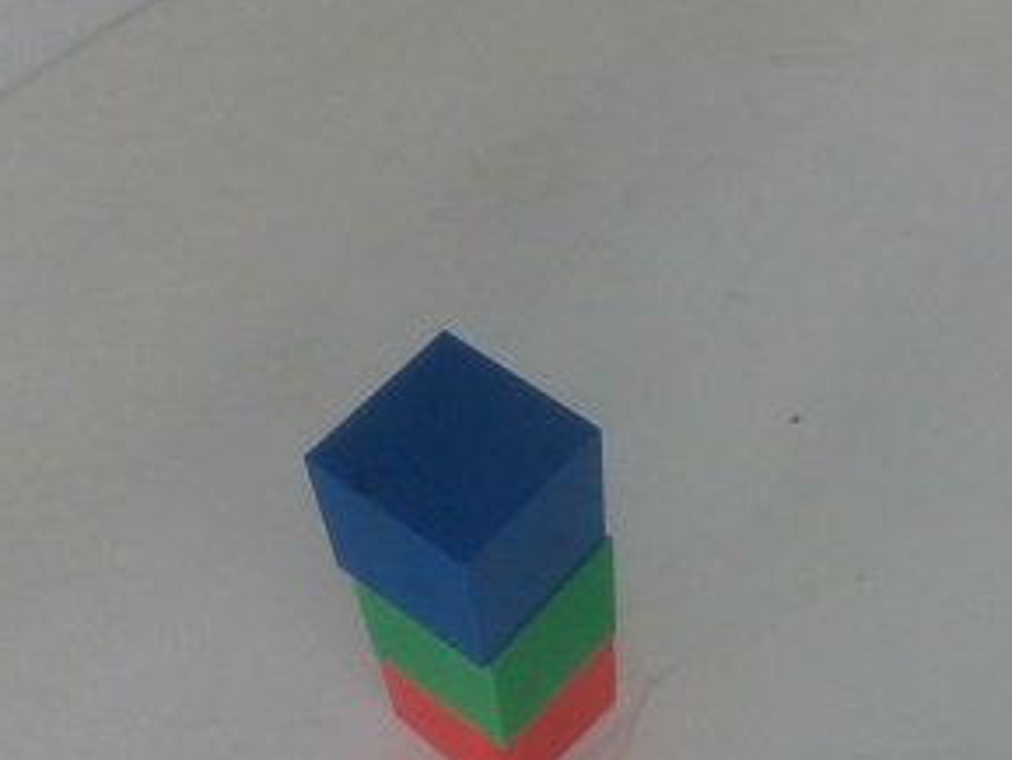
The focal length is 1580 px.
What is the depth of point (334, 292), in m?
0.62
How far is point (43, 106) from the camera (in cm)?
67.8
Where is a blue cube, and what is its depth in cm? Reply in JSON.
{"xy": [456, 467], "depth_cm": 38.5}
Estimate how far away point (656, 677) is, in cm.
52.3
